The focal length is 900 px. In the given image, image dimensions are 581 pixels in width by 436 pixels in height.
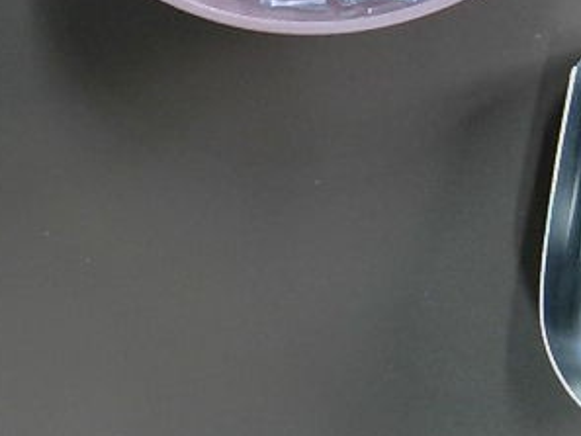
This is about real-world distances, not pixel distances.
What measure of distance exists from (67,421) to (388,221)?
157mm

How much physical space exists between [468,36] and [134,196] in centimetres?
14.6

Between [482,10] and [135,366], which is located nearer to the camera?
[482,10]

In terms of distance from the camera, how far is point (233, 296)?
1.201 feet

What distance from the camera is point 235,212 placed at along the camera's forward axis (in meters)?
0.362

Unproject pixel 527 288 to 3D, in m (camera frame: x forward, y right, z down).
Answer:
(0.359, 0.092, 0.027)

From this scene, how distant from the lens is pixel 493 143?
13.93 inches

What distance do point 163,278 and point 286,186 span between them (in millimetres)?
63

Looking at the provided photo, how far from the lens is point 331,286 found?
363 millimetres

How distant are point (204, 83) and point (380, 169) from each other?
77 millimetres

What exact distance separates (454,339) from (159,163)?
0.449 ft

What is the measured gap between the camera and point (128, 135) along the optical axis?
14.22 inches

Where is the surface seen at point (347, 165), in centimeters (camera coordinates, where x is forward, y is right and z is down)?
(35.8, 2.2, -2.1)

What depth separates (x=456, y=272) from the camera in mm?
360

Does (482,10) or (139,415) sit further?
(139,415)

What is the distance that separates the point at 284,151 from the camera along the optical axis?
35.9 cm

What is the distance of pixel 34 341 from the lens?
0.372 metres

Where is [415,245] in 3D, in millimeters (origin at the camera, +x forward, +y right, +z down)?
(360, 49, 11)

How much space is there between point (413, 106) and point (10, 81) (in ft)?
0.531

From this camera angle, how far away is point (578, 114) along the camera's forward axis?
0.329m
